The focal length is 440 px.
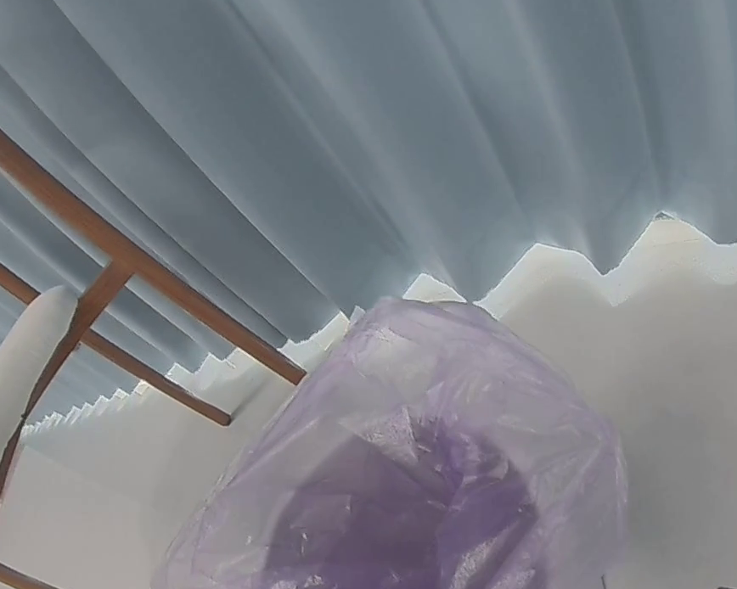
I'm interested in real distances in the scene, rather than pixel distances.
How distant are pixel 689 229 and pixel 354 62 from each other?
49.7 centimetres

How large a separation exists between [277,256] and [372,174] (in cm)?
25.0

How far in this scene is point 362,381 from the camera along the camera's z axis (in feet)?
0.946

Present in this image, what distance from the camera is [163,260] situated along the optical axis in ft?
2.503

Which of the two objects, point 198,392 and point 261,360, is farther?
point 198,392

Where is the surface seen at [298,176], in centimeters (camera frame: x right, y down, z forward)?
(-10.1, -16.4, 64.2)

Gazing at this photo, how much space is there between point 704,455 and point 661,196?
1.176 feet

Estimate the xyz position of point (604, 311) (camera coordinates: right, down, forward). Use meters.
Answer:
(0.310, 0.014, 0.528)

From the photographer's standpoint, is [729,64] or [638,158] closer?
[729,64]

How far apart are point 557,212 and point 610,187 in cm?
8.8

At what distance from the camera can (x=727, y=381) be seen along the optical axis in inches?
14.24

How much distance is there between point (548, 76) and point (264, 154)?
0.376 metres

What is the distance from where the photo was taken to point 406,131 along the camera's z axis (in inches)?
20.52

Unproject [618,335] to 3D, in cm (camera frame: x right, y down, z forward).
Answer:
(31.1, 4.3, 49.1)

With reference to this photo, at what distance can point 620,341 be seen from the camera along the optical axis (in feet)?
1.588

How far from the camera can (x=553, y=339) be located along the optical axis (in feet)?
1.813

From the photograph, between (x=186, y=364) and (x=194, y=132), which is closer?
(x=194, y=132)

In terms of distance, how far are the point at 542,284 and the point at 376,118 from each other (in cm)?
33.7

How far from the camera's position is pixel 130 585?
820mm

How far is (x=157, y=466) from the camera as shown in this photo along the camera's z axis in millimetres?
1012

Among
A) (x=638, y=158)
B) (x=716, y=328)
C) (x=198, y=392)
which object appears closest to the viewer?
(x=716, y=328)

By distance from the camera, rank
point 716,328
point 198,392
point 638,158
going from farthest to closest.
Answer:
point 198,392 > point 638,158 > point 716,328

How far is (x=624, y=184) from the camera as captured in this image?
0.479 m
